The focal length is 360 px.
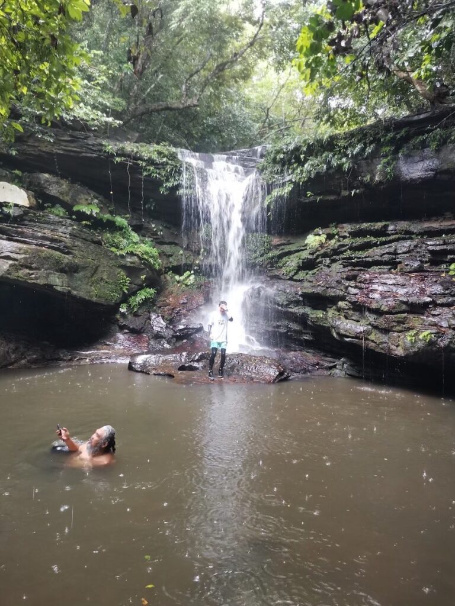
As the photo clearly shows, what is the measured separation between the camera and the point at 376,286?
28.9 ft

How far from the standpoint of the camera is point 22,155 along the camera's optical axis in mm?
11336

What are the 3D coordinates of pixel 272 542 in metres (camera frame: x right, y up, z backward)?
(0.32, -1.74, -2.62)

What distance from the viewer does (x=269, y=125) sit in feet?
75.2

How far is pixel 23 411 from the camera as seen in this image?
18.1 feet

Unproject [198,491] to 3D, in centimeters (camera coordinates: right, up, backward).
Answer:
(-27, -174, -333)

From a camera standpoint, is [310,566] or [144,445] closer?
[310,566]

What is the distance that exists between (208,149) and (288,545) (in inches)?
783

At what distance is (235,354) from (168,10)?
15.1 meters

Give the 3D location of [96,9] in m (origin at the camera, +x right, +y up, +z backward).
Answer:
(-5.26, 11.83, -14.56)

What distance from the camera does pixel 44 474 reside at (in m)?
3.55

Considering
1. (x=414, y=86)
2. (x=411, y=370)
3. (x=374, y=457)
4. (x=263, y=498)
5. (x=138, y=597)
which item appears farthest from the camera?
(x=414, y=86)

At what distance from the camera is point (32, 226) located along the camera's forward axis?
1027cm

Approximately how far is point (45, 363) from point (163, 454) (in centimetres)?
680

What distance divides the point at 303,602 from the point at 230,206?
44.1 ft

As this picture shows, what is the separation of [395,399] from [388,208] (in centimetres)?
647

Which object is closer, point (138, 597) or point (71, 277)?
point (138, 597)

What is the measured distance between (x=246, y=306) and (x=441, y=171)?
22.0 feet

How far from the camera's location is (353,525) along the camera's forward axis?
2848mm

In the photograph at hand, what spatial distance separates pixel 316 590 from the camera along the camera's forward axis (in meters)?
2.17

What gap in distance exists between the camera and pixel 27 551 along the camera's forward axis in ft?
8.00

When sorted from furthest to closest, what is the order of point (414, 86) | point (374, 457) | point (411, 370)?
point (414, 86) → point (411, 370) → point (374, 457)

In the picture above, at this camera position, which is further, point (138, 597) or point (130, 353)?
point (130, 353)
